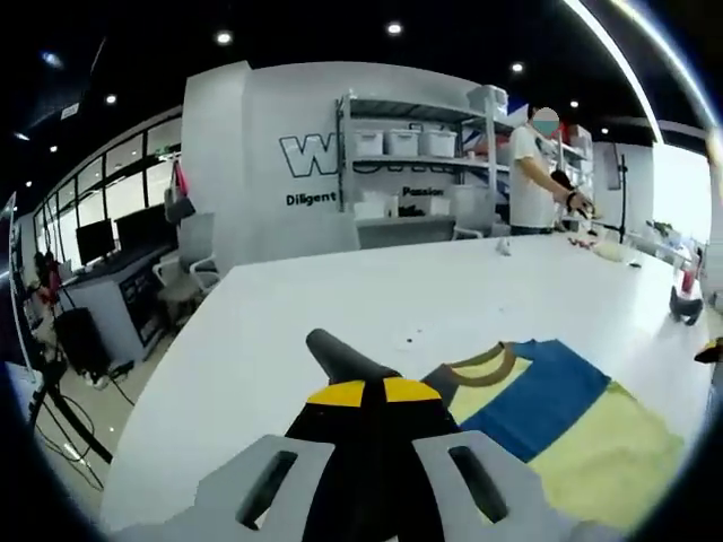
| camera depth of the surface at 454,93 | 2.389 m |
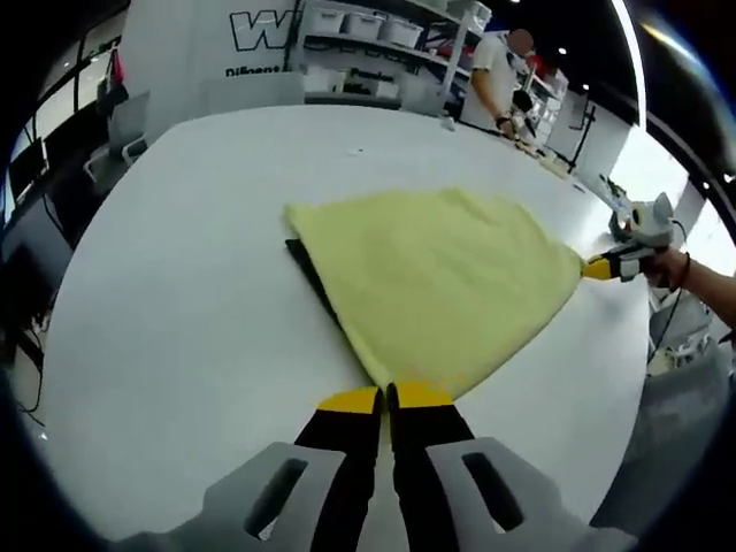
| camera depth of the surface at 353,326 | 0.150 m |
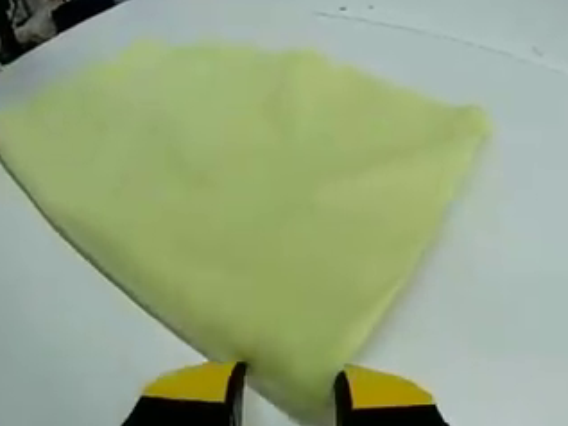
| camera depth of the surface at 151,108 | 0.263 m |
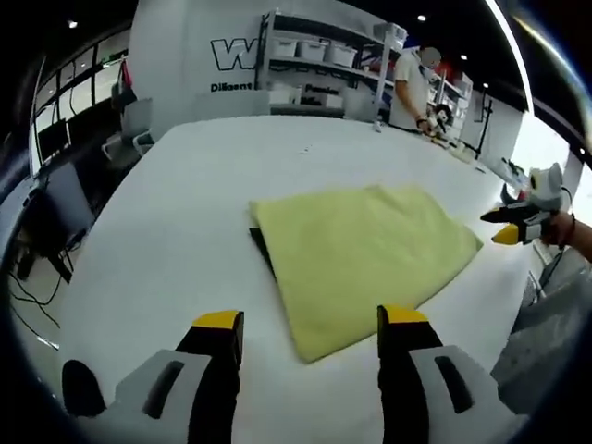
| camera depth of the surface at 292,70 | 2.065 m |
